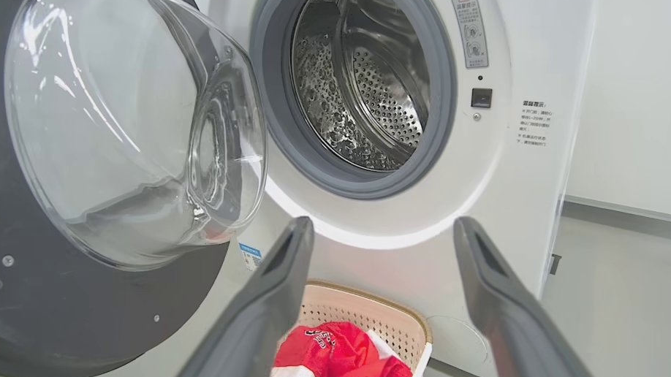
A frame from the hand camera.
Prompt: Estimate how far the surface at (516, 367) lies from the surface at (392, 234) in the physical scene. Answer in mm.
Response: 500

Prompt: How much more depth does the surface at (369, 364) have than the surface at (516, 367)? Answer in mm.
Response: 453

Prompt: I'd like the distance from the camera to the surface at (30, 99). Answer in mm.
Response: 305

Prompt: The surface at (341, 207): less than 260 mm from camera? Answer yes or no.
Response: no

